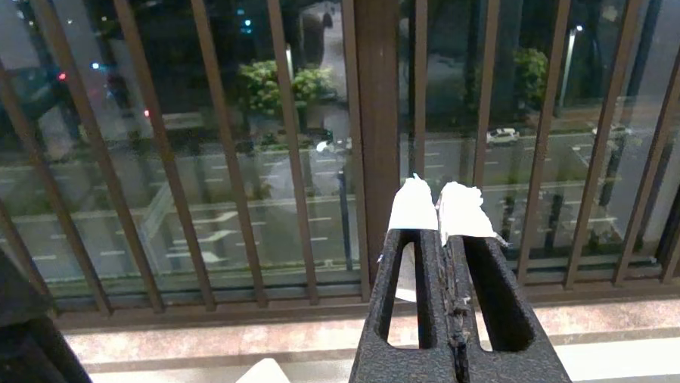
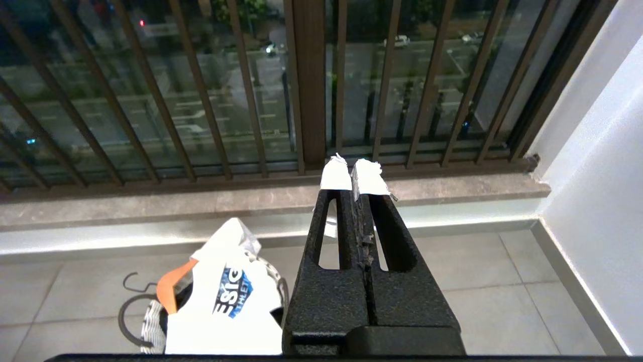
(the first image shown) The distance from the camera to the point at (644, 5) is 850 mm.
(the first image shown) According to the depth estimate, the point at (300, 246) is 1174 mm from the camera.
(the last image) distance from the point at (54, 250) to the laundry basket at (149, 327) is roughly 734 mm
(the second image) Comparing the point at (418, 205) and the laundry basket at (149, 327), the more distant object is the point at (418, 205).
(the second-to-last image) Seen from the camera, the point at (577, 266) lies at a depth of 1119 mm.
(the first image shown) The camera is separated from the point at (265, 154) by 1046 mm.
